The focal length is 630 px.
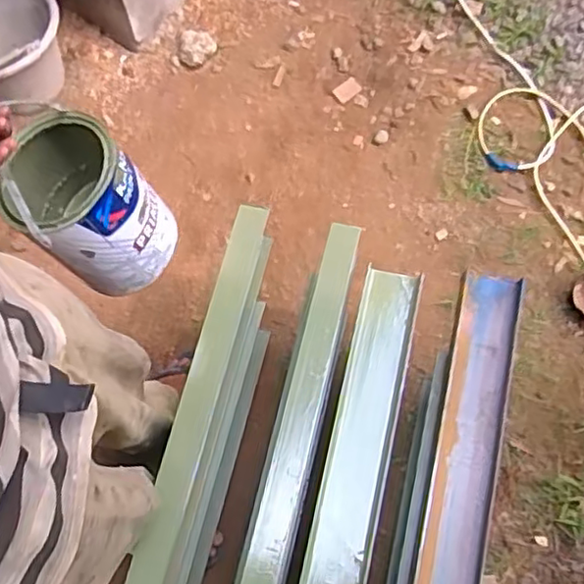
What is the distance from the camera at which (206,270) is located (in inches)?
58.61

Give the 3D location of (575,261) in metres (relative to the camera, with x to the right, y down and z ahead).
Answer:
(0.637, -0.058, 1.471)

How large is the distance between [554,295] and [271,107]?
0.827 meters

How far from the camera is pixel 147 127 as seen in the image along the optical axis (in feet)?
5.426

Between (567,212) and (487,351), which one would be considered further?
(567,212)

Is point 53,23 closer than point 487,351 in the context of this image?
No

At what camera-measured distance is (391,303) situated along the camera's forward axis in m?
1.133

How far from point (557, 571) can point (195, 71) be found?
1.441 m

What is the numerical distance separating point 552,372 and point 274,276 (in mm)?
641

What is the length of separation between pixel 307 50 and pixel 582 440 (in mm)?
1166

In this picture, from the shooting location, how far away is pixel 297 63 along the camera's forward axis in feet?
5.665

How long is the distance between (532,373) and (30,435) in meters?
1.154

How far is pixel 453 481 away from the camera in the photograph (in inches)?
38.99

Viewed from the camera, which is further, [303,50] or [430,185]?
[303,50]

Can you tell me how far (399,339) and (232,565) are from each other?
0.547 meters

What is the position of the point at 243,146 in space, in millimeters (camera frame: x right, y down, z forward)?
(-123, -348, 1628)

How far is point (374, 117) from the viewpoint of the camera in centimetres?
166.1

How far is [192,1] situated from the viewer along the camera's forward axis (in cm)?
179.2

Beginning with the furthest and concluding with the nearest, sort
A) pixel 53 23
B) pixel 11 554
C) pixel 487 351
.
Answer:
1. pixel 53 23
2. pixel 487 351
3. pixel 11 554

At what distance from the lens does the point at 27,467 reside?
45.9 cm

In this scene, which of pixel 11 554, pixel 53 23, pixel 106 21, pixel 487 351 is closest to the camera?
pixel 11 554

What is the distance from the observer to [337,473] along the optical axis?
3.529ft

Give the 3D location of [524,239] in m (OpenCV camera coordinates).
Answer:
(0.533, -0.109, 1.505)
